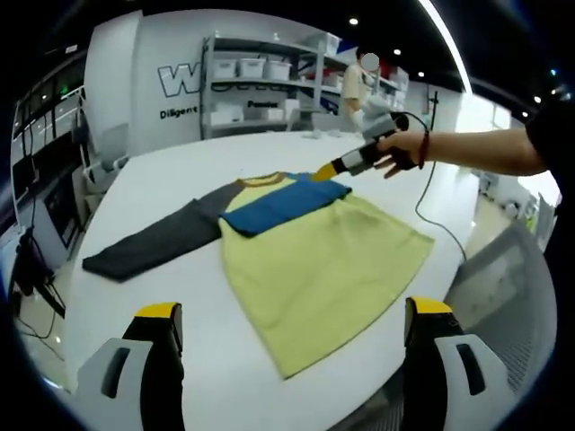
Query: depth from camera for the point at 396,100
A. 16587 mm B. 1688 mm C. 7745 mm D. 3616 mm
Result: D. 3616 mm
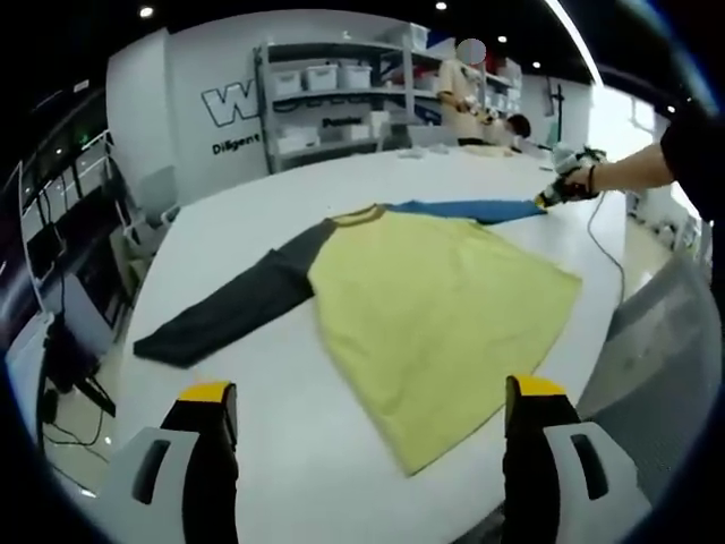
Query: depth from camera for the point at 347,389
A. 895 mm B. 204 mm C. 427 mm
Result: B. 204 mm
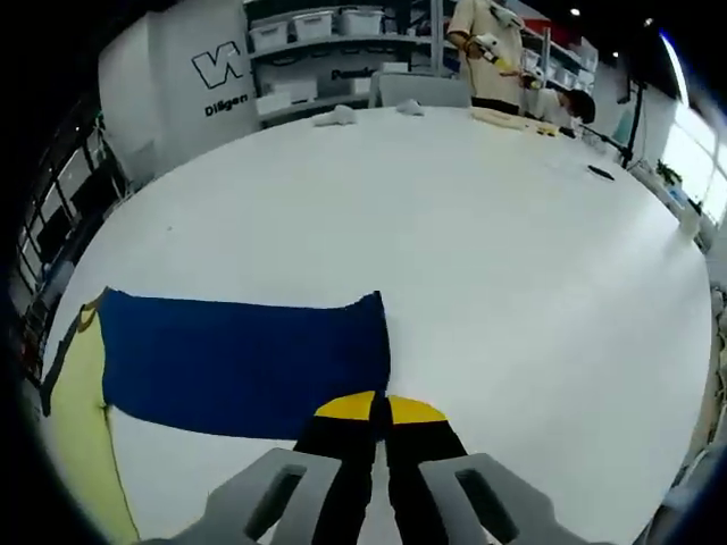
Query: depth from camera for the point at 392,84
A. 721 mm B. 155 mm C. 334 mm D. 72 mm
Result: A. 721 mm
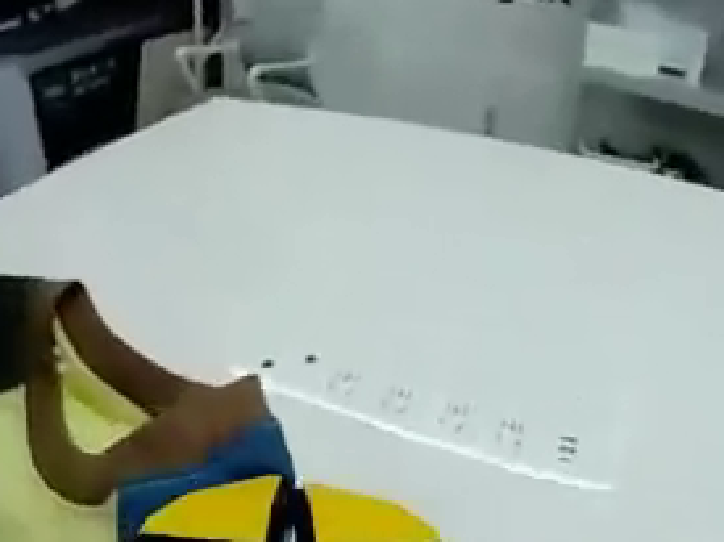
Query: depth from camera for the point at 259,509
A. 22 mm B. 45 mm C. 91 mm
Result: C. 91 mm
